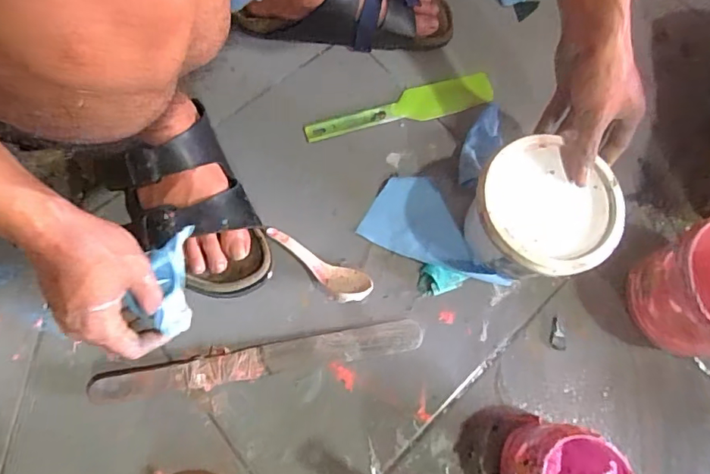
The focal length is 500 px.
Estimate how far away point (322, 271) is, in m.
0.518
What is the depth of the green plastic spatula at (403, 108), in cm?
62.4
